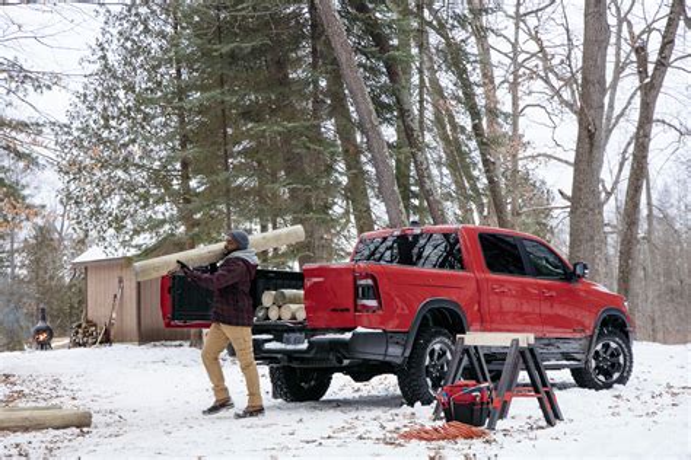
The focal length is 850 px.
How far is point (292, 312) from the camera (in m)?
10.08
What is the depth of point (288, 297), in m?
10.29
